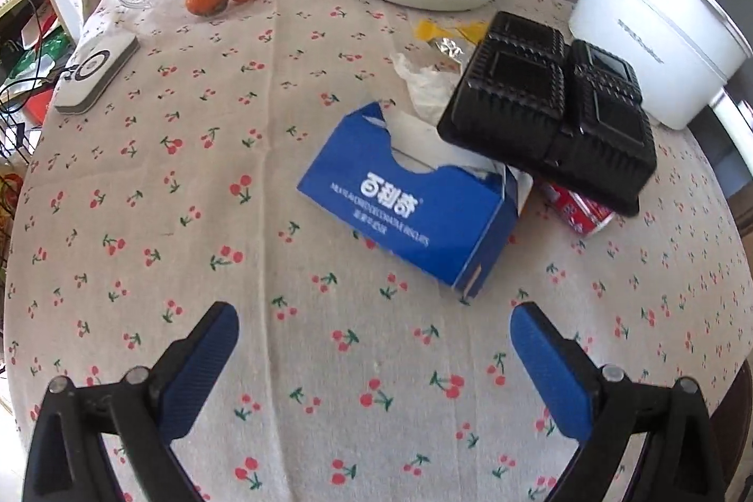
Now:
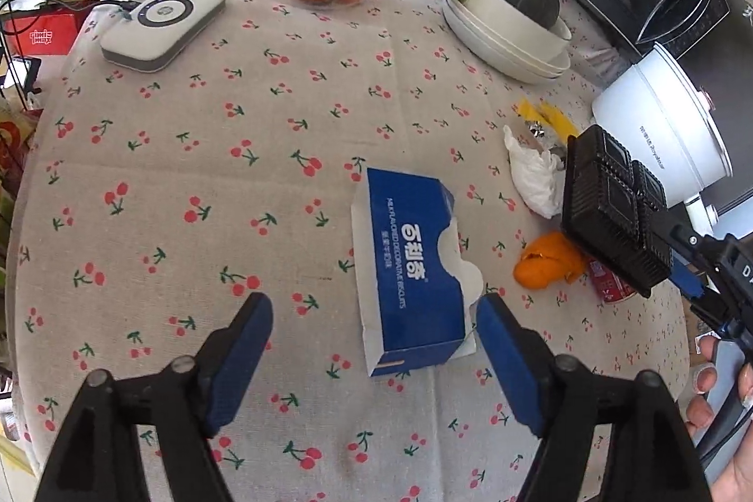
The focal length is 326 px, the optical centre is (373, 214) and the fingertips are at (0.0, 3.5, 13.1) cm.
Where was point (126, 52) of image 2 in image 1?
[65, 104]
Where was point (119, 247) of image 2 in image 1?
[70, 239]
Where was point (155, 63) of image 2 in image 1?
[83, 105]
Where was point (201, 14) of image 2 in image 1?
[115, 58]
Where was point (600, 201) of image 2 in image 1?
[473, 77]
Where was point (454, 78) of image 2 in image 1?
[350, 29]
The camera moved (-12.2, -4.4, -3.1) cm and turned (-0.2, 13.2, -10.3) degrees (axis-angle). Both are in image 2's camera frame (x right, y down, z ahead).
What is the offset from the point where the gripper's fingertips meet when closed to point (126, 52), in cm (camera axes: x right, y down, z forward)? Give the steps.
Match in image 1: (65, 104)
Lens distortion: too large to triangulate
Depth by eye ≈ 14.0 cm
Right of the camera ≈ -15.4 cm
Down from the camera ≈ -10.1 cm
Offset = (right, down, depth) − fingertips = (-15.4, -10.1, 14.0) − (0.0, 3.5, 13.1) = (-15.4, -13.6, 0.9) cm
Is that point where the fingertips would close? no
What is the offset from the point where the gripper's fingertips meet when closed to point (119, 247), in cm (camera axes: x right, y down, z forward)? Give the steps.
Match in image 1: (70, 239)
Lens distortion: too large to triangulate
Depth by eye ≈ 11.8 cm
Right of the camera ≈ -11.9 cm
Down from the camera ≈ 1.5 cm
Offset = (right, down, depth) − fingertips = (-11.9, 1.5, 11.8) − (0.0, 3.5, 13.1) = (-11.9, -2.0, -1.3) cm
Is that point where the fingertips would close? no
